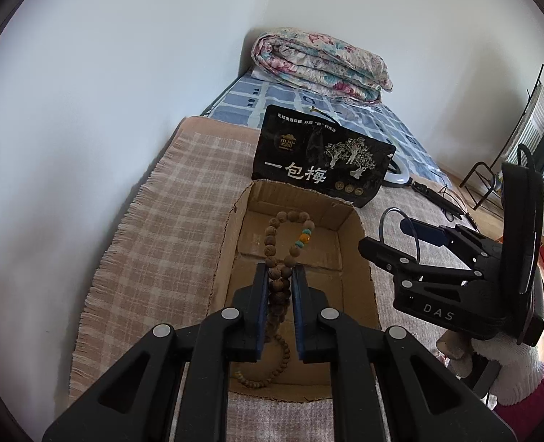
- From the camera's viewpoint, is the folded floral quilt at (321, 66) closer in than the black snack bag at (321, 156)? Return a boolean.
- False
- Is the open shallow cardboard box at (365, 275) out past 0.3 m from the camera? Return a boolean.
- False
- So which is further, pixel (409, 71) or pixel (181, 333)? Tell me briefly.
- Pixel (409, 71).
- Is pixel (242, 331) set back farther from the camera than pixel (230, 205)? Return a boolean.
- False
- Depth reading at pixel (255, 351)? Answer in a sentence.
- The camera is 0.065 m from pixel (255, 351).
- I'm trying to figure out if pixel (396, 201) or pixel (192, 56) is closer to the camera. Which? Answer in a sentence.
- Pixel (192, 56) is closest.
